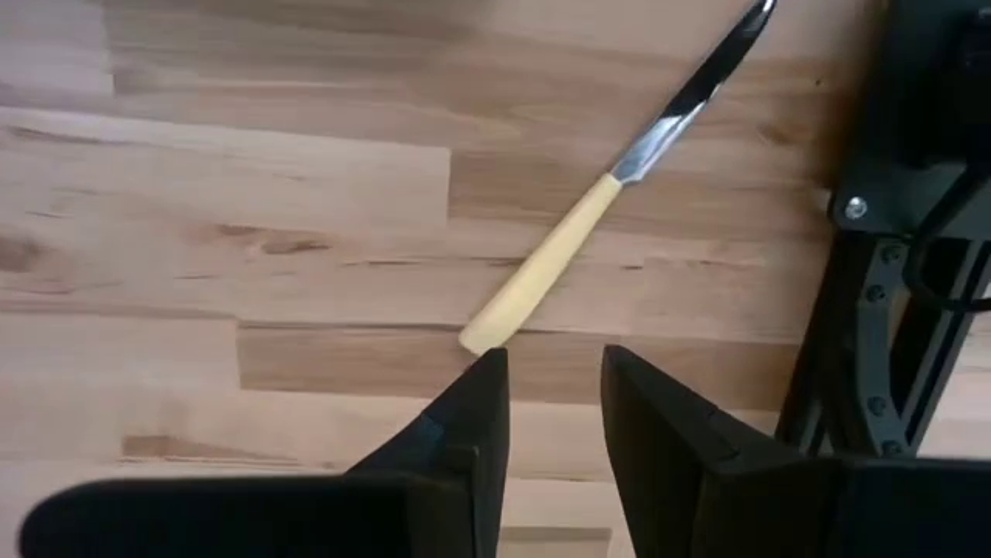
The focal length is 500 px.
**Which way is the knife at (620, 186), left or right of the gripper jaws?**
Right

